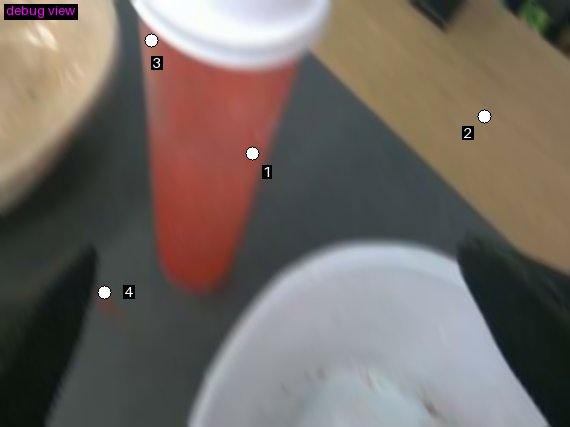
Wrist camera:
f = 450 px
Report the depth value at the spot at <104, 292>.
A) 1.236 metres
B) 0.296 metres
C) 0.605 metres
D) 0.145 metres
B

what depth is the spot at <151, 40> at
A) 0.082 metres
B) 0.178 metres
B

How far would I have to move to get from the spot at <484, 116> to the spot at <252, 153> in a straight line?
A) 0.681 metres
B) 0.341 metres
B

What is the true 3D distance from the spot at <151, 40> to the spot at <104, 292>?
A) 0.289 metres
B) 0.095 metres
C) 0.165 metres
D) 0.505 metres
C

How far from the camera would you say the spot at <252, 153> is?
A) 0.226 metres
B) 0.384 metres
A

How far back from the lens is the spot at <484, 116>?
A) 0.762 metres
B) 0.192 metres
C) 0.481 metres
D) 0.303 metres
C

